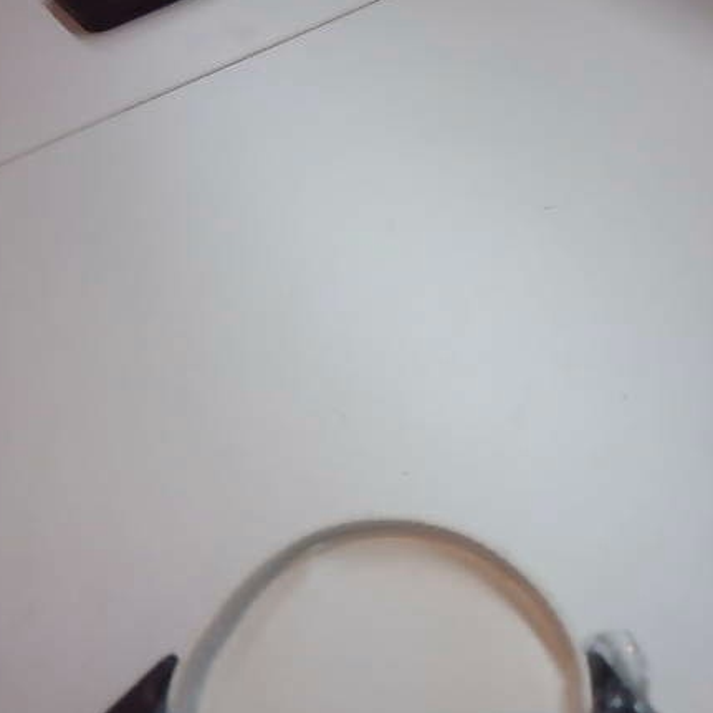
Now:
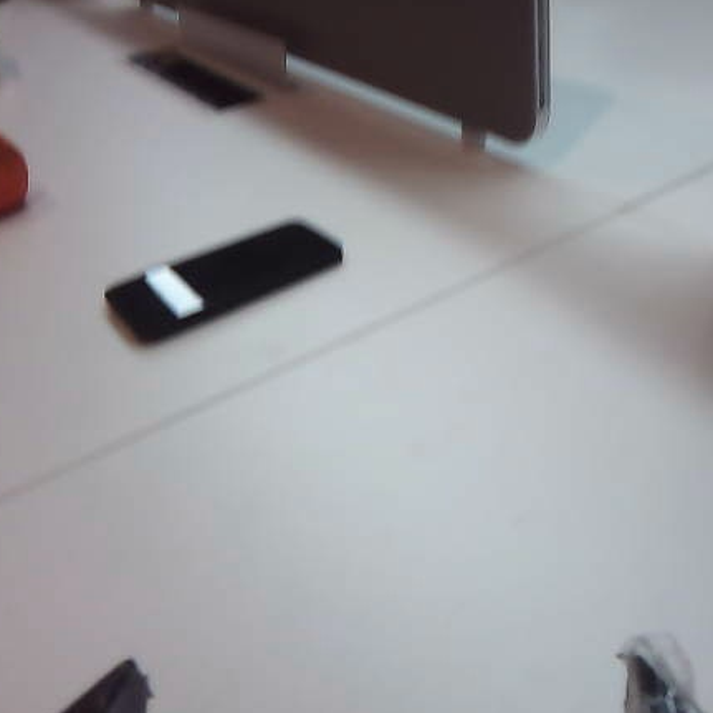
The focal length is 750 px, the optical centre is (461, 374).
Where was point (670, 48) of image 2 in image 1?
out of view
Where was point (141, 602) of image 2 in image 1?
[93, 302]
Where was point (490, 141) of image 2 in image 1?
out of view
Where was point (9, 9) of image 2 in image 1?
out of view
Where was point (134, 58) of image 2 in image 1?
out of view
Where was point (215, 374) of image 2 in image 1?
[174, 61]
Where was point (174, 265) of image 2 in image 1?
out of view
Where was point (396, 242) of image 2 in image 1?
out of view
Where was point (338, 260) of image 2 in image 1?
out of view
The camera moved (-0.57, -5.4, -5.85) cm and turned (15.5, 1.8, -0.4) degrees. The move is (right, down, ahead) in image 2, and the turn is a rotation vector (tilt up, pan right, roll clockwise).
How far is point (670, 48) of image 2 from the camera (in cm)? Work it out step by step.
Match in image 1: out of view, so can't triangulate
Depth ~ 94.6 cm
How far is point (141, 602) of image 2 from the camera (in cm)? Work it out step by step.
Match in image 1: (93, 302)
Lens distortion: small
Corrected for the turn = (93, 302) rotated by (-15.5, -1.8, 0.4) degrees = (59, 504)
Disparity in y = 504 - 602 = -98 px
Pixels from centre = 504 - 374 = 130 px
Depth = (focal length * move down - pixels from centre * move ahead) / disparity = (750 * (-5.4) - 130 * (-5.85)) / (-98) = (-4050 - (-760.5)) / (-98) = -3289.5 / (-98) = 33.6 cm
